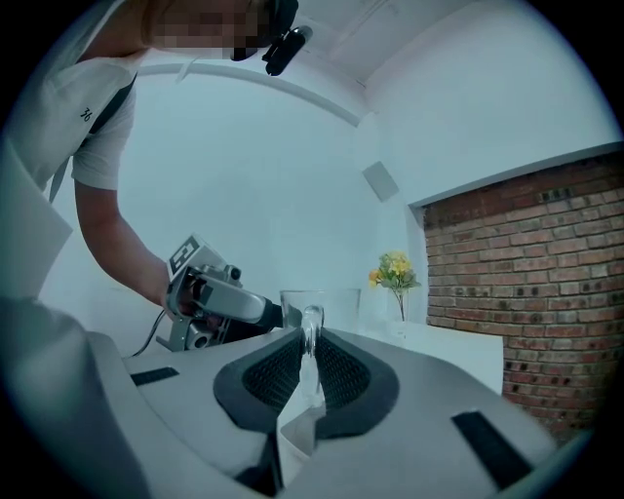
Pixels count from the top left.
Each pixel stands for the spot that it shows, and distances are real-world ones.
[INFO] straight-line distance point (270, 151) to point (318, 234): 0.426 meters.
[INFO] point (298, 266) camera distance: 0.564 meters.
[INFO] distance from camera to point (257, 153): 0.535 meters.
[INFO] distance camera to point (367, 326): 0.629 meters.
[INFO] sensor-to-point (432, 261) distance: 0.719 meters.
